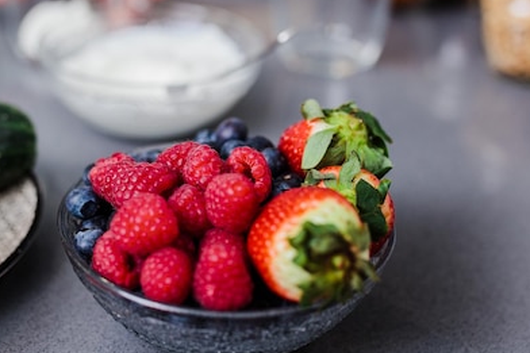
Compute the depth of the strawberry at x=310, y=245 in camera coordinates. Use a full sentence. Seen from the camera, the strawberry at x=310, y=245 lies at a depth of 19 inches.
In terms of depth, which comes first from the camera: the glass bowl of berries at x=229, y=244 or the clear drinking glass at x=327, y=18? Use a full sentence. In the comparison between the glass bowl of berries at x=229, y=244 and the clear drinking glass at x=327, y=18, the closer to the camera is the glass bowl of berries.
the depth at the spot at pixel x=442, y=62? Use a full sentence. The camera sees the spot at pixel x=442, y=62 at a depth of 33 inches.
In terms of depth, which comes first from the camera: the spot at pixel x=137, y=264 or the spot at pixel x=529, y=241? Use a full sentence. The nearer to the camera, of the spot at pixel x=137, y=264 and the spot at pixel x=529, y=241, is the spot at pixel x=137, y=264.
